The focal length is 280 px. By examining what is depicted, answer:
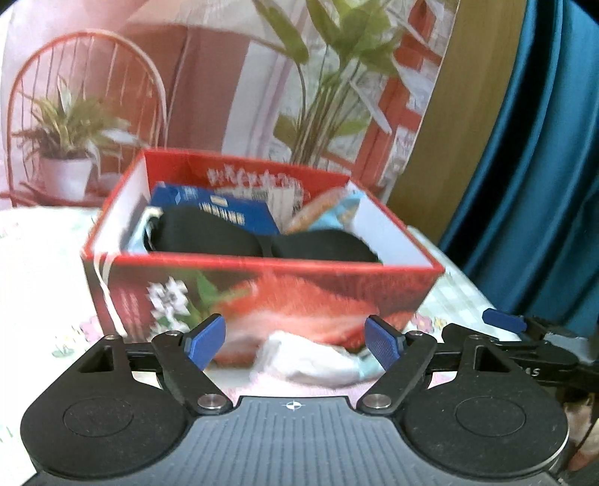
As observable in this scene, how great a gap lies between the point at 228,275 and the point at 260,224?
4.90 inches

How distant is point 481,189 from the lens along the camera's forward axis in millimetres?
629

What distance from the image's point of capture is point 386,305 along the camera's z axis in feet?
0.81

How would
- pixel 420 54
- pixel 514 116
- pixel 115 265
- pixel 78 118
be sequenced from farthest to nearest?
1. pixel 514 116
2. pixel 420 54
3. pixel 78 118
4. pixel 115 265

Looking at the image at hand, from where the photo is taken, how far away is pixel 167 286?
167mm

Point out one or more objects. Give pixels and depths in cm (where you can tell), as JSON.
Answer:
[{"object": "blue packet", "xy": [228, 211], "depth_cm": 28.0}, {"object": "red printed box", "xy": [262, 295], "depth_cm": 19.4}, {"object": "red chair", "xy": [91, 33]}, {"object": "wooden panel", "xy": [468, 94], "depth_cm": 52.9}, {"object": "blue curtain", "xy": [543, 150]}]

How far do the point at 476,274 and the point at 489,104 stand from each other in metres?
0.47

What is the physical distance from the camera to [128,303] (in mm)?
167

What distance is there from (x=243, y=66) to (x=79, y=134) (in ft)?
1.08

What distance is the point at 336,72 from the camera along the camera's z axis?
0.45 meters

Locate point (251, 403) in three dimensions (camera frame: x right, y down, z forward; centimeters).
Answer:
(-1.0, 3.6, 6.0)

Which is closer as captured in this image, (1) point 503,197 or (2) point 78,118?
(2) point 78,118

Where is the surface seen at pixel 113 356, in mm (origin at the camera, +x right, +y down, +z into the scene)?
(-58, 34, 72)

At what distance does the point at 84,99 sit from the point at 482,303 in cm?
84.1

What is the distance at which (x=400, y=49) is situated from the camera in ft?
1.38

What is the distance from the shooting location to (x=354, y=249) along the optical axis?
29.1 centimetres

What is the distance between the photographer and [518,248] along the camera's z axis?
0.44 m

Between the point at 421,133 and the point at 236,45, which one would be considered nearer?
the point at 236,45
